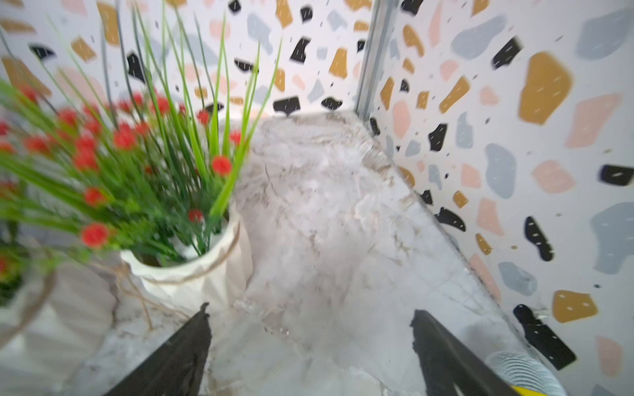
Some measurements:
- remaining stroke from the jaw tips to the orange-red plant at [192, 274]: 5.7 centimeters
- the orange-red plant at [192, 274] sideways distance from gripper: 8.8 centimeters left
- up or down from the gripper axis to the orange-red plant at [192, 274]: down
